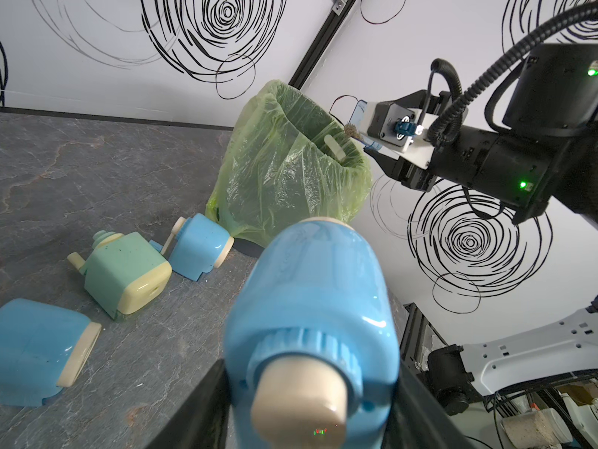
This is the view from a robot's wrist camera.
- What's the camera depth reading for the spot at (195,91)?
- 0.607 meters.
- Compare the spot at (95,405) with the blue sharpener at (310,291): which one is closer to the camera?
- The blue sharpener at (310,291).
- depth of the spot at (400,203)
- 0.731 meters.
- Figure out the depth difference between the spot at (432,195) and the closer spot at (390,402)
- 0.607 meters.
